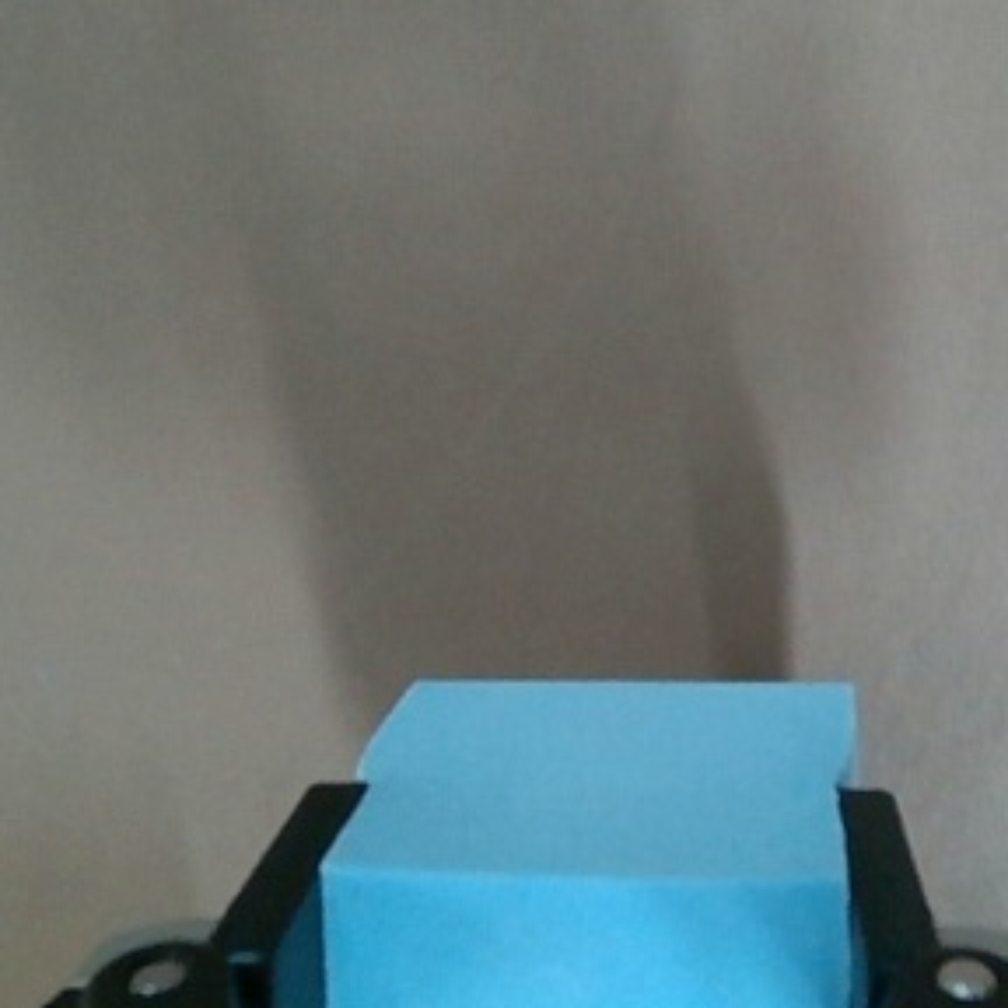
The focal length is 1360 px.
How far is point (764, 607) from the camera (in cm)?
21.8
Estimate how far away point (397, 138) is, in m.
0.21
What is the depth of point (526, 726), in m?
0.17
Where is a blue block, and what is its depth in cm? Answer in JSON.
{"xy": [582, 876], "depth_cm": 12.9}
